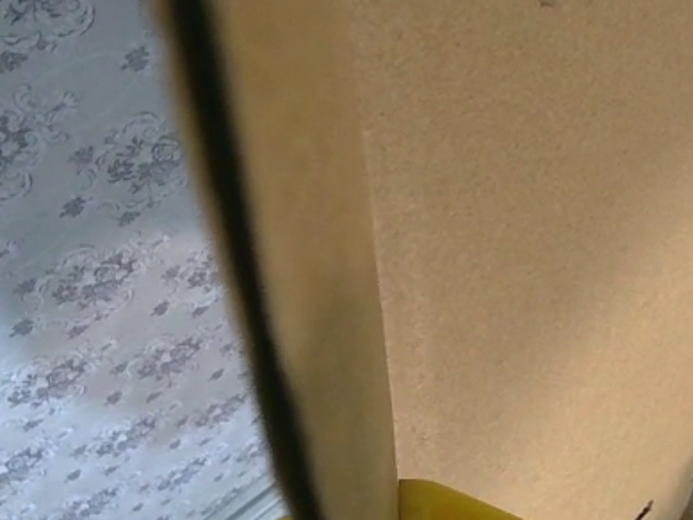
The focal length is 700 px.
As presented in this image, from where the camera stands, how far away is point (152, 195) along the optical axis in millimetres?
390

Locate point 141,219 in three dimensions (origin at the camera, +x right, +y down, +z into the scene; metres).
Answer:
(-0.115, -0.023, 0.398)

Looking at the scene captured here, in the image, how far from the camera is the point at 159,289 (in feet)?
1.472

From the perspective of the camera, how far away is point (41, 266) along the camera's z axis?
37.9 cm

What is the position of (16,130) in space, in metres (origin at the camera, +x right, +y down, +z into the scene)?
(-0.147, -0.058, 0.317)

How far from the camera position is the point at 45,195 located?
350 millimetres

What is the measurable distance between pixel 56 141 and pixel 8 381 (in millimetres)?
172

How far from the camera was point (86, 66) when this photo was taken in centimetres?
31.6

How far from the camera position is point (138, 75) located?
13.15 inches

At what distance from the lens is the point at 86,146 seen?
345 mm

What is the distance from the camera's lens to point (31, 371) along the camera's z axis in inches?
16.93

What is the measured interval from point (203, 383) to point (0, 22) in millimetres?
337

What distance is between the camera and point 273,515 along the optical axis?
0.758 m

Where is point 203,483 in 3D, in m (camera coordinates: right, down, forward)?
(-0.138, 0.218, 0.684)
